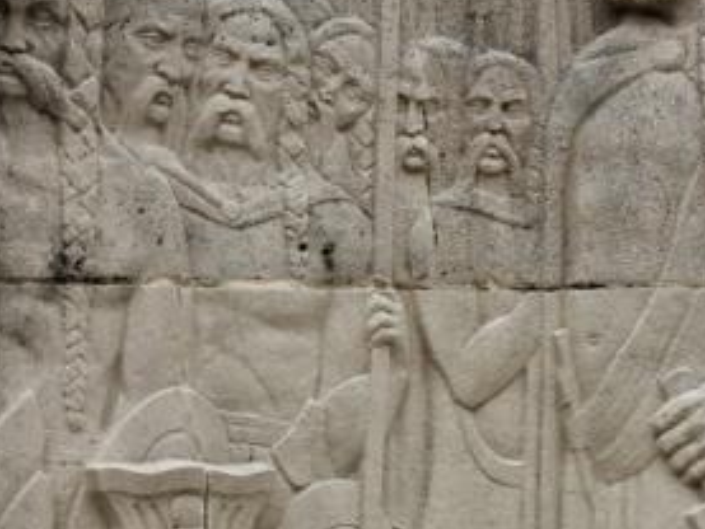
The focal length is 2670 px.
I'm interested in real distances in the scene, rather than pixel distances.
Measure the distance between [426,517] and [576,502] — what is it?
1.32 feet

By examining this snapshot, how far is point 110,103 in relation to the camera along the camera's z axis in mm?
6758

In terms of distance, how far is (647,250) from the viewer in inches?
275

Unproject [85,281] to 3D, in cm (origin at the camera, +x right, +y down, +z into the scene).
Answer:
(-67, 4, 665)

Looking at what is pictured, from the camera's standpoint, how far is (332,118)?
6879 mm

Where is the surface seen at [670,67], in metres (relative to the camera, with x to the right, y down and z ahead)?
(0.83, -0.52, 7.04)

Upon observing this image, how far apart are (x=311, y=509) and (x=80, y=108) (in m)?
1.17

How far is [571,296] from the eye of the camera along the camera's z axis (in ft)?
22.8

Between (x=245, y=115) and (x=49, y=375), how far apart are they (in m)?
0.82

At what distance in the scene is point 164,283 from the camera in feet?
21.9

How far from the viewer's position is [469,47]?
6994 millimetres

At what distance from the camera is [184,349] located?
6.69m

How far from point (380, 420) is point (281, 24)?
1043mm

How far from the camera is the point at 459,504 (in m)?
6.83

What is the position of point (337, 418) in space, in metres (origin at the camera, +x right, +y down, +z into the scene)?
(-0.04, 0.39, 6.77)

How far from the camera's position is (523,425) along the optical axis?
6.91 m

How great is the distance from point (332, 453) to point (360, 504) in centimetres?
15

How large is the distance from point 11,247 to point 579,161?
1.51m
